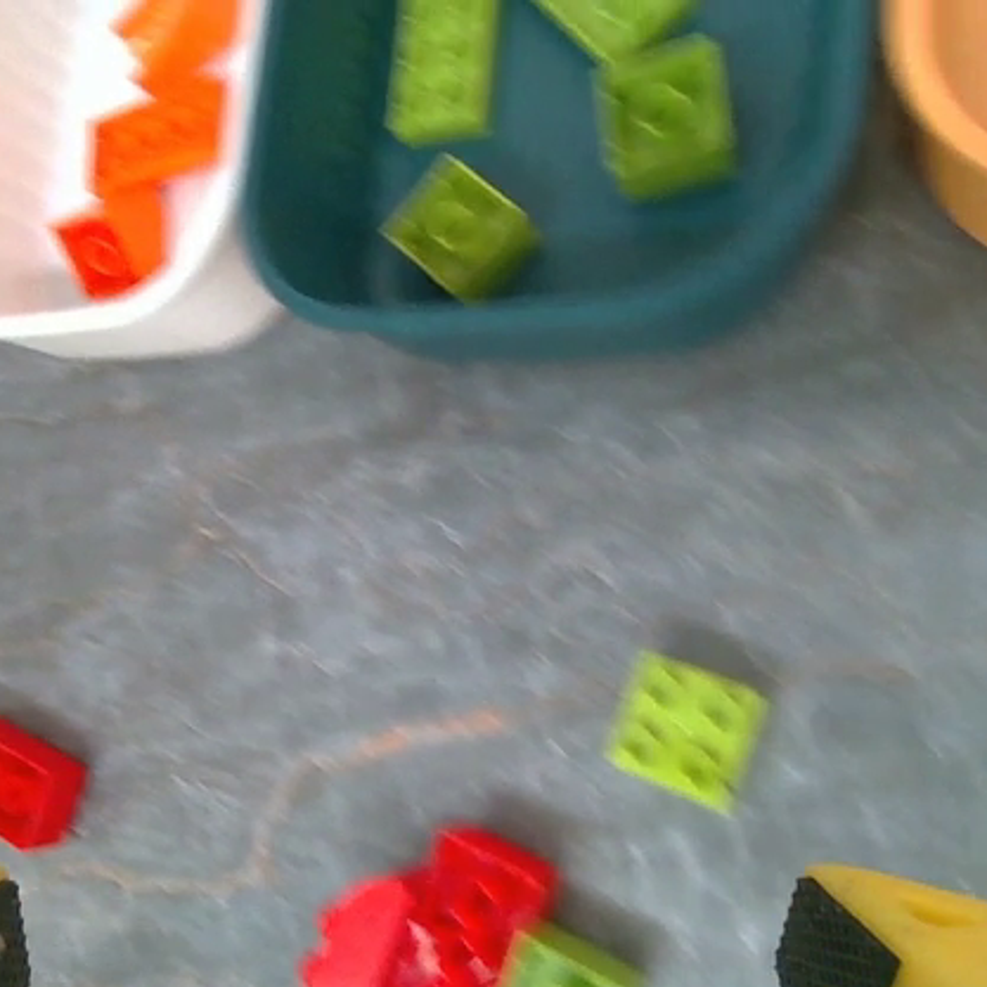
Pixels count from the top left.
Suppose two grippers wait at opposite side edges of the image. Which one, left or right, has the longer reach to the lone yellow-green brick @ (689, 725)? left
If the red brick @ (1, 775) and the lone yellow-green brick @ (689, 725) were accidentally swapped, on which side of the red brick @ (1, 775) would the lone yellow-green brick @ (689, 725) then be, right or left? left
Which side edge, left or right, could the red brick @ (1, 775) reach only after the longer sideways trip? right
